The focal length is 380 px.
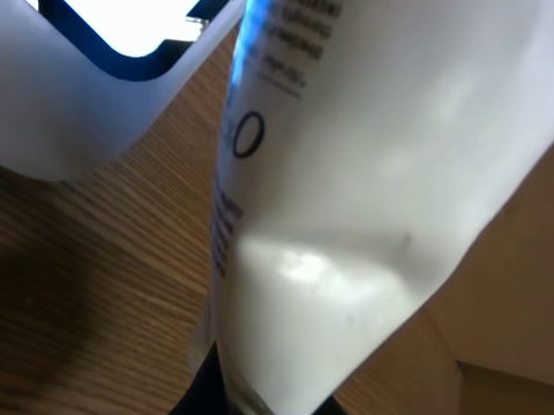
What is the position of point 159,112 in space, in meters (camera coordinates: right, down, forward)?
(-0.056, -0.046, 0.178)

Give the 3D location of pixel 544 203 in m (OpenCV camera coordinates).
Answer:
(0.209, -0.003, 0.297)

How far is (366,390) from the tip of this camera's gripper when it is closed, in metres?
0.306

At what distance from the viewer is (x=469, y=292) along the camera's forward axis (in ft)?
1.518

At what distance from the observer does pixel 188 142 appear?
0.638ft

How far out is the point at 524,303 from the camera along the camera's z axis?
0.441m

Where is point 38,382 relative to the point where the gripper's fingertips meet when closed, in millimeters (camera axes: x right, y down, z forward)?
(-88, 32, 44)

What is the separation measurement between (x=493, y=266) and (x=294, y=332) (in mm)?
405

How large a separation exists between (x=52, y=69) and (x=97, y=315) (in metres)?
0.101

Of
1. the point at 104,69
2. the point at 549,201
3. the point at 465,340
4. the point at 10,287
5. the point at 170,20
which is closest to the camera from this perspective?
the point at 10,287

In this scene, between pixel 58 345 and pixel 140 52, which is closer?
pixel 58 345

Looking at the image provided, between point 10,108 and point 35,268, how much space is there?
5.9 cm

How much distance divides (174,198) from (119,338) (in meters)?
0.070

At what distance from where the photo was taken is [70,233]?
0.488ft

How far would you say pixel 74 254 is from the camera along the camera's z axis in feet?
0.490

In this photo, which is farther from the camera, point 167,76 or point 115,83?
point 167,76

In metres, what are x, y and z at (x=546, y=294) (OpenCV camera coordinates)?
(0.290, 0.094, 0.408)

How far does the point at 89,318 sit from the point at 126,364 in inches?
1.17

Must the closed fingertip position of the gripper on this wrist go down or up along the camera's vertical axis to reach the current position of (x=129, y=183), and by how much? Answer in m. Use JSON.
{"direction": "up", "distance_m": 0.045}

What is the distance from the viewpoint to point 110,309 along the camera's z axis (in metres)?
0.161

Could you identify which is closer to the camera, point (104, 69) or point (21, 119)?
point (21, 119)

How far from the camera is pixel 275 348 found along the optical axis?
66 mm

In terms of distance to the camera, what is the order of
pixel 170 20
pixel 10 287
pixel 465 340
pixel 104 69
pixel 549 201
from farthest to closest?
pixel 465 340
pixel 549 201
pixel 170 20
pixel 104 69
pixel 10 287

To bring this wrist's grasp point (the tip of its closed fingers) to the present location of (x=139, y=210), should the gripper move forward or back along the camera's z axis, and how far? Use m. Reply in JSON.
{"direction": "forward", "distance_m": 0.077}

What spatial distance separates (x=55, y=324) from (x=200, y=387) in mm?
112

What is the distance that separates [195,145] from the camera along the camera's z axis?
198mm

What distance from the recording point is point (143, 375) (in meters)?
0.174
